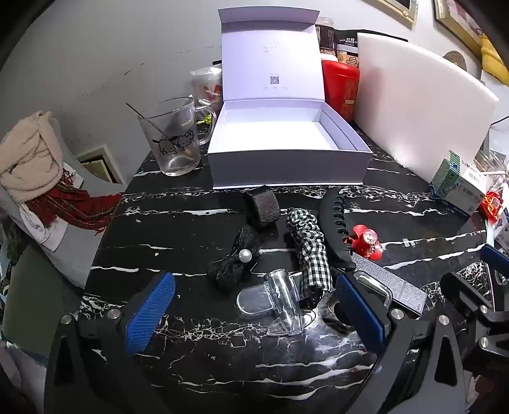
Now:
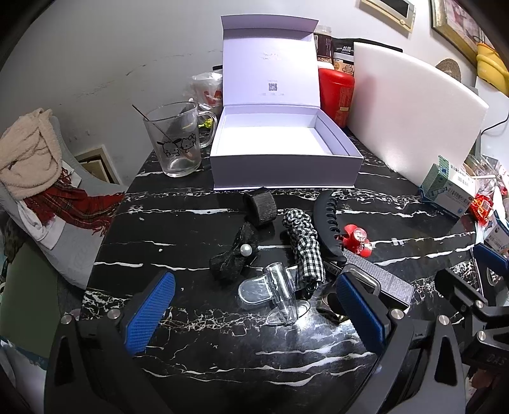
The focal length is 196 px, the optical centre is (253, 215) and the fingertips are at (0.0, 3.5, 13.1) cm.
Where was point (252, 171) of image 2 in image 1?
[254, 168]
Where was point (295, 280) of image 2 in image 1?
[299, 288]
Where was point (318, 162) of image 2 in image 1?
[324, 157]
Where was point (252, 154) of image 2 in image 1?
[252, 150]
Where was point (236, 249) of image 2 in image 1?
[235, 254]
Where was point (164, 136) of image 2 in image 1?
[161, 134]
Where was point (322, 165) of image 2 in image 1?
[328, 160]
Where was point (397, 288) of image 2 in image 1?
[409, 295]
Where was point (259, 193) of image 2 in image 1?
[260, 192]
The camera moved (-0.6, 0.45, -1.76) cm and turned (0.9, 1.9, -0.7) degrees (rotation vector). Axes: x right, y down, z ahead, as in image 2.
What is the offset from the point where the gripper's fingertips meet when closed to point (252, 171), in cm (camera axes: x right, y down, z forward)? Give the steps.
Match in image 1: (254, 168)
Lens distortion: small
Without the rotation = (254, 168) rotated by (-0.9, -1.9, 0.7) degrees = (248, 171)
Parallax in x = 248 - 252 = -4 px, too small to triangulate
Depth ~ 26.5 cm
Right of the camera = (x - centre x) * depth / focal length = (252 - 253) * 26.5 / 196 = -0.1 cm
Down from the camera = (y - centre y) * depth / focal length = (171 - 215) * 26.5 / 196 = -5.9 cm
Offset = (right, down, depth) - fingertips = (-0.1, -5.9, 26.5) - (0.0, 3.5, 13.1) = (-0.1, -9.4, 13.4) cm
If I closed now, would that point be between the fingertips? no
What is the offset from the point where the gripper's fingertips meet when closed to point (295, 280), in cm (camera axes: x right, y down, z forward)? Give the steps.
Match in image 1: (299, 288)
Lens distortion: too large to triangulate
Depth ~ 17.0 cm
Right of the camera ~ 3.8 cm
Down from the camera ~ 6.0 cm
Offset = (right, down, depth) - fingertips = (3.8, 6.0, 17.0) - (0.0, 3.5, 13.1) = (3.8, 2.5, 3.9) cm
If I closed now, would that point be between the fingertips? no
